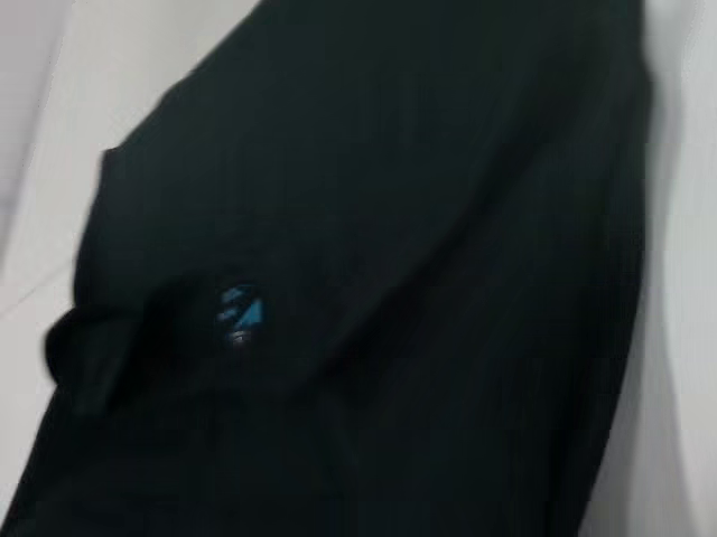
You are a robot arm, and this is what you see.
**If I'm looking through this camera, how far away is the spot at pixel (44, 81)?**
99.6 cm

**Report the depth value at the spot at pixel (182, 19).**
64.6 cm

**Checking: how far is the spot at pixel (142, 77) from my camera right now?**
67.4 cm

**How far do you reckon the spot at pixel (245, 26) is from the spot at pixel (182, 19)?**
15.6 cm

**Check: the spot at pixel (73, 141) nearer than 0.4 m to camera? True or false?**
false

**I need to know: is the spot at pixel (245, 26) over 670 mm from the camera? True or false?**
false

